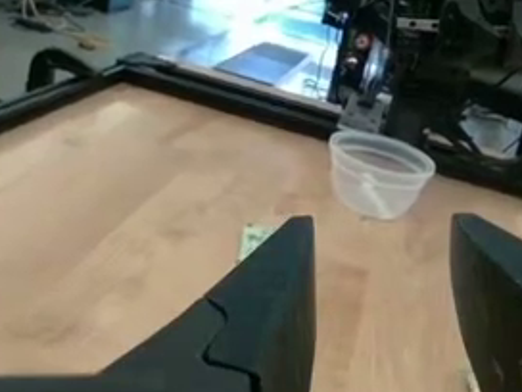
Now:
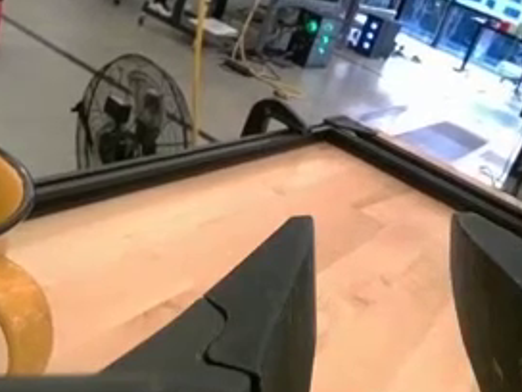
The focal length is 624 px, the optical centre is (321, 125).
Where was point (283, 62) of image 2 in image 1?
[82, 10]
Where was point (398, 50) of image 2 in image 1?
out of view
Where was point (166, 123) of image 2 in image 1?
out of view
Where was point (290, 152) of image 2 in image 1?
[84, 100]
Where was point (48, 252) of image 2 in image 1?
out of view
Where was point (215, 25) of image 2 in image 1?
out of view
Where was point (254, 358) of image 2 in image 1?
on the gripper
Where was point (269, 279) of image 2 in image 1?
on the gripper
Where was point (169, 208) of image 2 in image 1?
out of view
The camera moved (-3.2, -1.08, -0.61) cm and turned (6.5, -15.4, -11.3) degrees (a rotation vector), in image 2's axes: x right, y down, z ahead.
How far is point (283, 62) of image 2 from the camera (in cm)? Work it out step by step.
In image 1: (82, 10)
Lens distortion: small
With the camera's turn undone = (82, 10) rotated by (-6.5, 15.4, 11.3) degrees = (280, 61)
Shift in x = 280 - 283 = -3 px, too small to triangulate
Depth ≈ 453.7 cm
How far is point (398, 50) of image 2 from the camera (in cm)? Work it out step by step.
In image 1: out of view, so can't triangulate
Depth ≈ 515.1 cm
